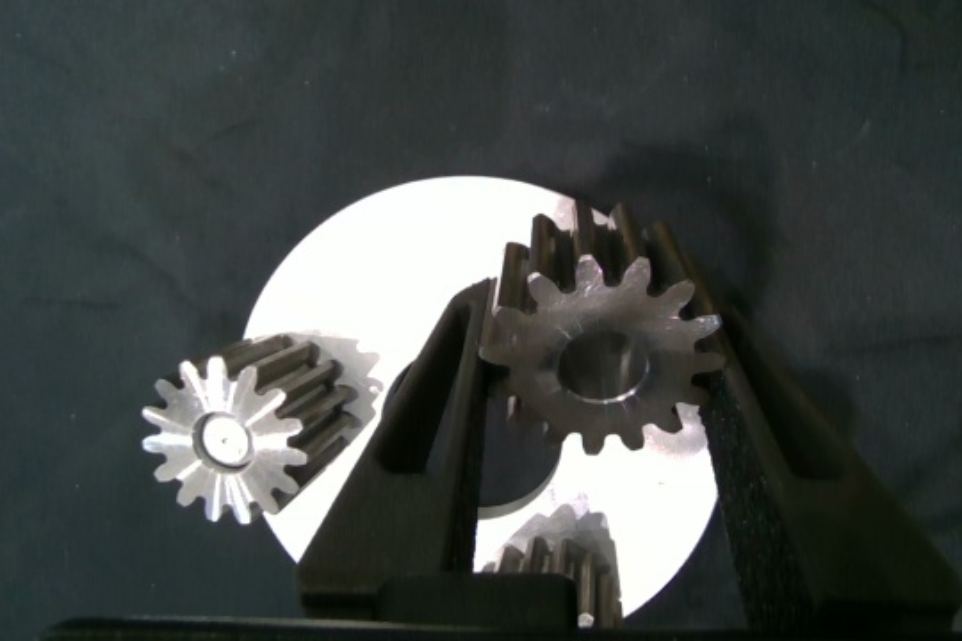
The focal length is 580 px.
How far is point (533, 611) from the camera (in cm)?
6.1
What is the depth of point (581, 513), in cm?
16.1
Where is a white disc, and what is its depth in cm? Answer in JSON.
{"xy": [366, 283], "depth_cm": 15.3}
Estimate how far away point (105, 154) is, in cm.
16.1
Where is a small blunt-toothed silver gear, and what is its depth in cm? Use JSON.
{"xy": [253, 424], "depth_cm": 12.9}
